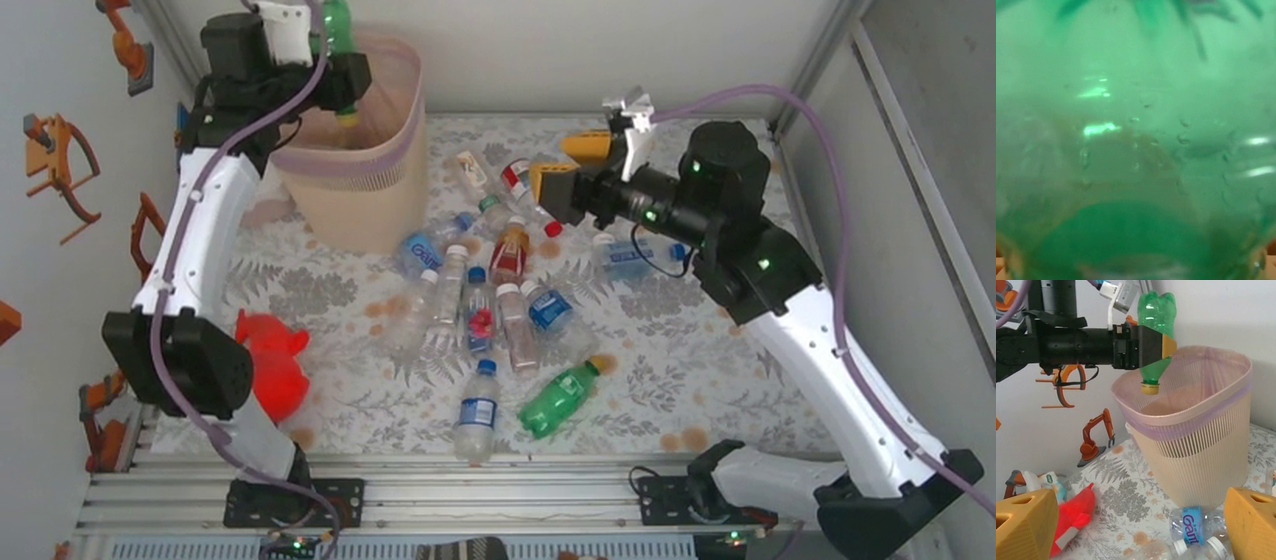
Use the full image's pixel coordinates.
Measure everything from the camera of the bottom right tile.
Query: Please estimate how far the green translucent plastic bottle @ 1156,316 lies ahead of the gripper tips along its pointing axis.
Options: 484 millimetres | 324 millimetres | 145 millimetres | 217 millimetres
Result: 324 millimetres
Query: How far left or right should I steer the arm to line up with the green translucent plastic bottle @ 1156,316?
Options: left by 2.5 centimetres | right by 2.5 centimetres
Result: right by 2.5 centimetres
